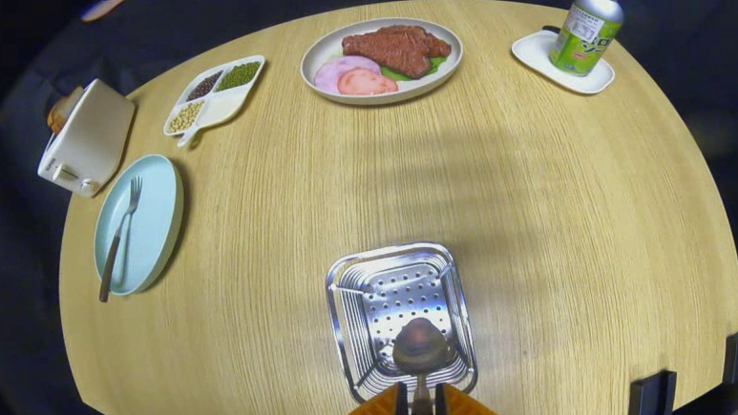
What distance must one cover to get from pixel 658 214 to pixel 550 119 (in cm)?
17.7

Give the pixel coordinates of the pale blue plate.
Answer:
[152,220]

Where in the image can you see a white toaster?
[88, 137]

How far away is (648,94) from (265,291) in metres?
0.600

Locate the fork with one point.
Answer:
[108, 267]

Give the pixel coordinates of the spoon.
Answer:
(420,348)

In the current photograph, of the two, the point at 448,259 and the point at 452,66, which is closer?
the point at 448,259

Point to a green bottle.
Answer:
[589,29]

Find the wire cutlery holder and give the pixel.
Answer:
(377,289)

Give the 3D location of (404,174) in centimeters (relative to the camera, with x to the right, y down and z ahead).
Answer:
(3.4, -3.9, 30.9)

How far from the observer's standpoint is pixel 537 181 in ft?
0.918

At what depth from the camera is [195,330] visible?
0.949 ft

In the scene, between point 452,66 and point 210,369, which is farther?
point 452,66

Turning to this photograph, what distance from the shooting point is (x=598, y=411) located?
173 mm

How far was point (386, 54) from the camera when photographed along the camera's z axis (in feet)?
1.170

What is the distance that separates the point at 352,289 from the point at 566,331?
202 millimetres

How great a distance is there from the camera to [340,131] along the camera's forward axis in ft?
1.137

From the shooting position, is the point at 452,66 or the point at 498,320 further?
the point at 452,66

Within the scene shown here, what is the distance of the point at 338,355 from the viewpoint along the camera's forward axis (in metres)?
0.251

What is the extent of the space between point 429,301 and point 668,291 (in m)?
0.264

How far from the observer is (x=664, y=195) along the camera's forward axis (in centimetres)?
24.4

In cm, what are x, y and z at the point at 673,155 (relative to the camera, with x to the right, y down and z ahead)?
(38.5, -11.0, 26.0)

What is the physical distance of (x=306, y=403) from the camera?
0.237 metres
